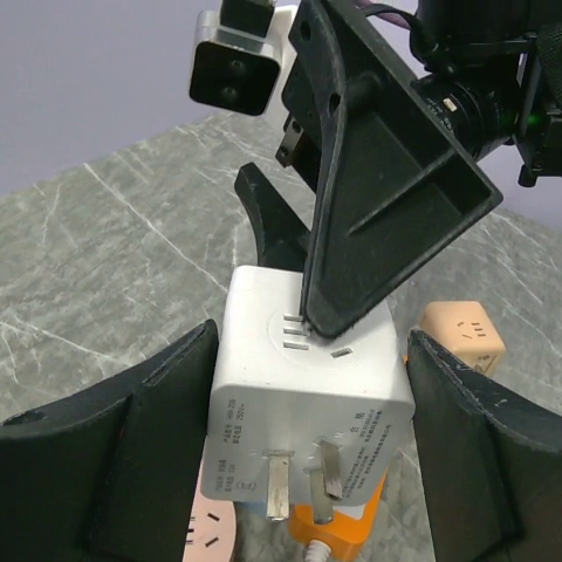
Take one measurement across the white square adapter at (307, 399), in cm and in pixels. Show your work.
Actual span ≈ 5.8 cm
Opposite edges: (213, 383), (411, 417)
Span in pixels = sqrt((411 - 213)^2 + (417 - 383)^2) = 201 px
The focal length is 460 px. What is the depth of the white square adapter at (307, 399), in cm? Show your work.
Depth = focal length * actual span / span in pixels = 460 * 5.8 / 201 = 13.3 cm
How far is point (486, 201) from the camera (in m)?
0.155
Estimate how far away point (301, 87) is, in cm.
19.9
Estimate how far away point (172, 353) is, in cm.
11.6
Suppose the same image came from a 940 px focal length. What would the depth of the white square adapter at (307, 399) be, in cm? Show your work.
Depth = focal length * actual span / span in pixels = 940 * 5.8 / 201 = 27.1 cm
